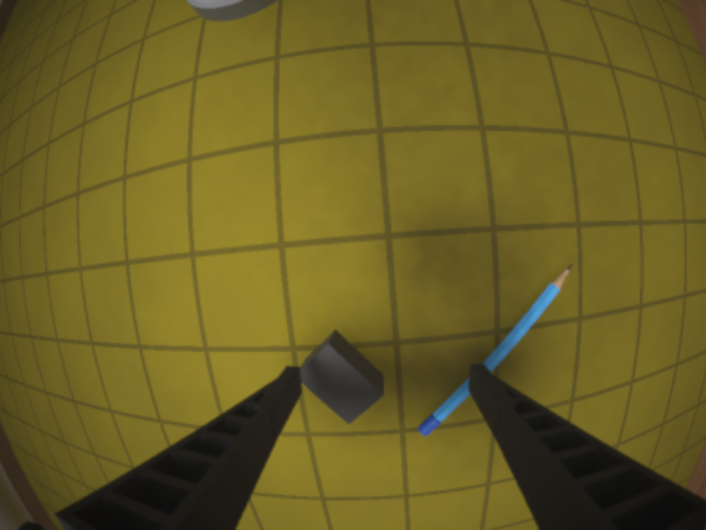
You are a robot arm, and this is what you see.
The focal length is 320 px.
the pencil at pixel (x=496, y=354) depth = 6.5 in
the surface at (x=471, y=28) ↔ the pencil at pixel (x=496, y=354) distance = 8.0 in
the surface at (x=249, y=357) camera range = 7.2 in
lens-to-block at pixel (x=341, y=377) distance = 6.0 in
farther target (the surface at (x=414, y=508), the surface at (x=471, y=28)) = the surface at (x=414, y=508)
